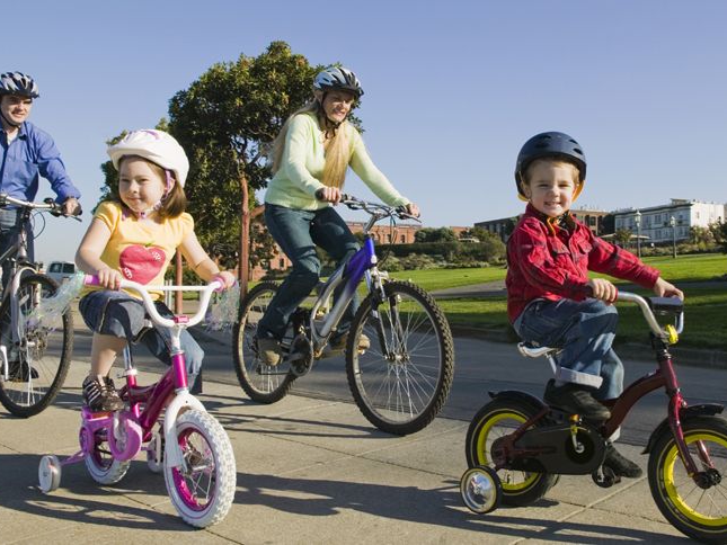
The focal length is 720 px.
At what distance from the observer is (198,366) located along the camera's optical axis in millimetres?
3015

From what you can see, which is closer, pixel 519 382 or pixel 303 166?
pixel 303 166

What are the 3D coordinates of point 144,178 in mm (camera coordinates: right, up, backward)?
(-971, 418, -3229)

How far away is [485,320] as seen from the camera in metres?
12.3

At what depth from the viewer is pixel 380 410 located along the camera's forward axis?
4.16 meters

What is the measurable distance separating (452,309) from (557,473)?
13.6 meters

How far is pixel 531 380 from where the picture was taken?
600 cm

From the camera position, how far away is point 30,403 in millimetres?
4584

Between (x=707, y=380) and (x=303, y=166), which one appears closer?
(x=303, y=166)

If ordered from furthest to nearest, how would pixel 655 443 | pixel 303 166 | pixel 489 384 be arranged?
pixel 489 384, pixel 303 166, pixel 655 443

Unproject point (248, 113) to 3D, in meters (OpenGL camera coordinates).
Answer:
(-3.10, 4.30, -19.58)

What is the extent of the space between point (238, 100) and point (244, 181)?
215 cm

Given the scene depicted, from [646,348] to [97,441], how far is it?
21.1ft

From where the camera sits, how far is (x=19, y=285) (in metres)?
4.75

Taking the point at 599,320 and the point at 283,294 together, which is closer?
the point at 599,320

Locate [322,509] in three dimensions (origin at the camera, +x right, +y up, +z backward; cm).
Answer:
(-16, -91, -278)

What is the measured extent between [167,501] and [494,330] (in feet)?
26.7

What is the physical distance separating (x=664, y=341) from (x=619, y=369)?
10.0 inches

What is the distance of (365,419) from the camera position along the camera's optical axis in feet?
14.4

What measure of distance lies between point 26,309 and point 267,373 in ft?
5.28

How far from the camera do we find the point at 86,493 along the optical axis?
3.05 metres

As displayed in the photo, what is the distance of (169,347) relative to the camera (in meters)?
2.97

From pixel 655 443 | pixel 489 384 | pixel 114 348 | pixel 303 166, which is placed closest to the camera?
pixel 655 443
